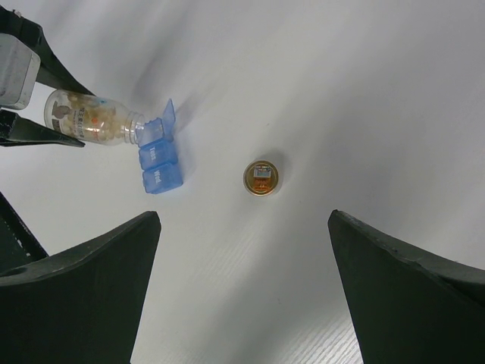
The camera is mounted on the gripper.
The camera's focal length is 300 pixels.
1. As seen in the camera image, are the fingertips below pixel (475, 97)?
yes
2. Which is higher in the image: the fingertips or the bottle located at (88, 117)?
the bottle located at (88, 117)
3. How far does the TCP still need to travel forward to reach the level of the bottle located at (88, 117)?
164 millimetres
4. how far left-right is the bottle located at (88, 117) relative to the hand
left 162 millimetres
